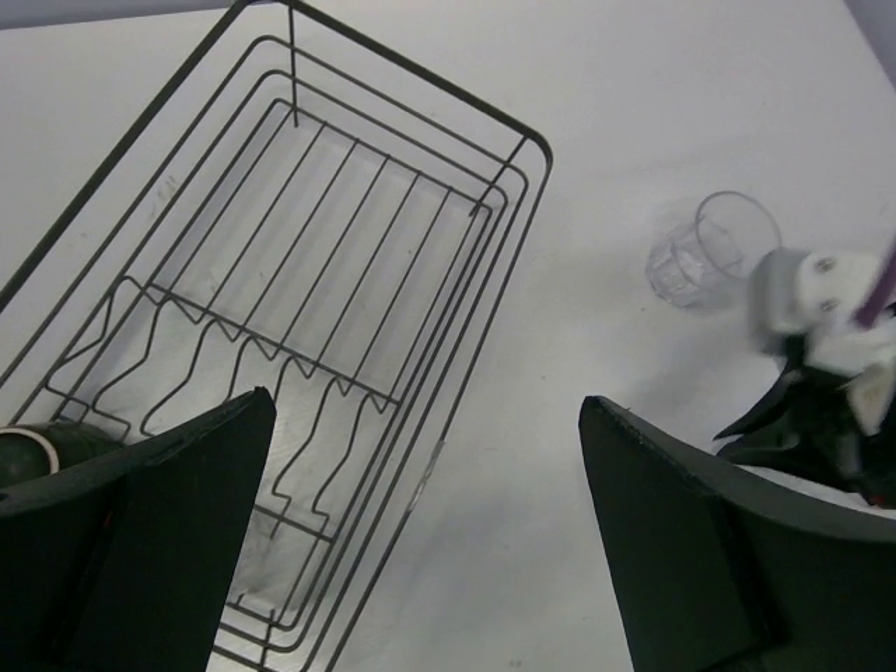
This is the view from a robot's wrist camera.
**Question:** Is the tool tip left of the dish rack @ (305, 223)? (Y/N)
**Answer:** N.

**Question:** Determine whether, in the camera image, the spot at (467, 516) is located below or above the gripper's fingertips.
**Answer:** Below.

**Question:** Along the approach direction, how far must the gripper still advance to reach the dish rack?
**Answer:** 28.4 centimeters.

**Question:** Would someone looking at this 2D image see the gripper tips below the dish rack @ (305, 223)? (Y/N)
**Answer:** Y.

